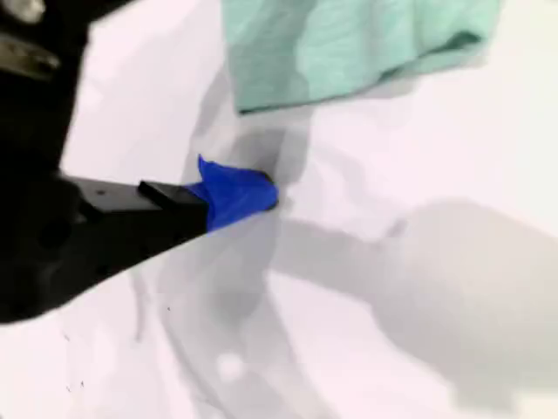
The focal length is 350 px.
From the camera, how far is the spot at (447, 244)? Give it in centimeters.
The spot at (447, 244) sits about 6.9 cm away.
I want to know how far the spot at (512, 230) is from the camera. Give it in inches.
About 2.5 in from the camera.
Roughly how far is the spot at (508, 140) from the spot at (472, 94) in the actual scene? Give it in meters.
It's about 0.011 m.
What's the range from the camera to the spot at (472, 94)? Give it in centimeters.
Depth: 6.4 cm.
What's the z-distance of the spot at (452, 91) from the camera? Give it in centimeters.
6.6 cm from the camera.
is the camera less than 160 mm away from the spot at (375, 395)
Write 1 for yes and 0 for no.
1
